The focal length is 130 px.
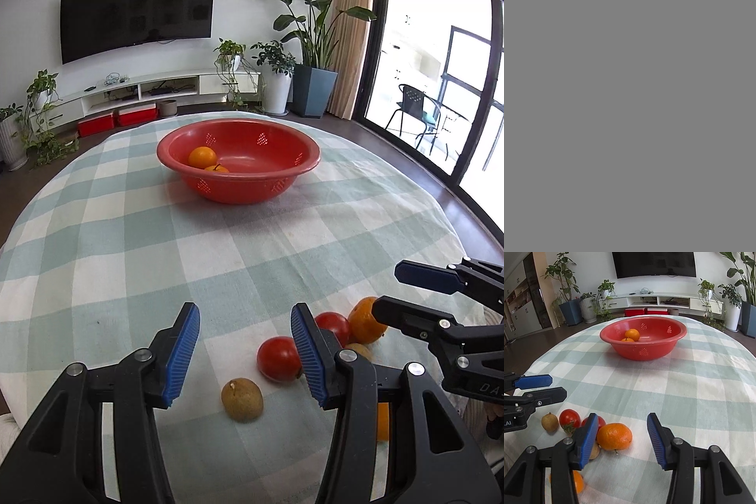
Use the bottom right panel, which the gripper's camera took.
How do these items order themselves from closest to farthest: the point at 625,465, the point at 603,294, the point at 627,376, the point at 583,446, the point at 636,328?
the point at 583,446
the point at 625,465
the point at 627,376
the point at 636,328
the point at 603,294

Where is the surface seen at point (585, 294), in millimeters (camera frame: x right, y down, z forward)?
(-761, -1499, 1917)

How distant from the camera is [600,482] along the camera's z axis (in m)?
0.11

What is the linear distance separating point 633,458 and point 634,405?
78mm

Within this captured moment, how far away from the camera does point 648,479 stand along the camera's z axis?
107 mm

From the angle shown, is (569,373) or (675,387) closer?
(675,387)

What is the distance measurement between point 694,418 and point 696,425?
0.01 meters

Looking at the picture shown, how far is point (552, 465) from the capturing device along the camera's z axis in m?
0.05

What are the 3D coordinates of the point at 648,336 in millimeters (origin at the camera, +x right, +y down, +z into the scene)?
(53, -115, 351)

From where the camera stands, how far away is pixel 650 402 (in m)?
0.19

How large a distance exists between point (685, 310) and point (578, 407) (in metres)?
2.28

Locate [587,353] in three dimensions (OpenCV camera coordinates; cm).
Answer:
(-11.0, -6.6, 33.2)

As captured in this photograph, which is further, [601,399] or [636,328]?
[636,328]

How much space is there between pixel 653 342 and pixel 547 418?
19.8 centimetres

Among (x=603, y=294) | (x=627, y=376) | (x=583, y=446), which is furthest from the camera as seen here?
(x=603, y=294)

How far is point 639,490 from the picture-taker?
98 mm

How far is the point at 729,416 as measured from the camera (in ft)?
0.48

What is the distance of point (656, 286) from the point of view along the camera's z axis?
1774 mm

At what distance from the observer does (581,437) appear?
83 mm

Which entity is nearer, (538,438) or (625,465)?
(625,465)

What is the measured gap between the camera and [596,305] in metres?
2.00

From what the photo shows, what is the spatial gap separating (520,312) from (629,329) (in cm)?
418.8

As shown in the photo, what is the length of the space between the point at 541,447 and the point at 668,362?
275 mm
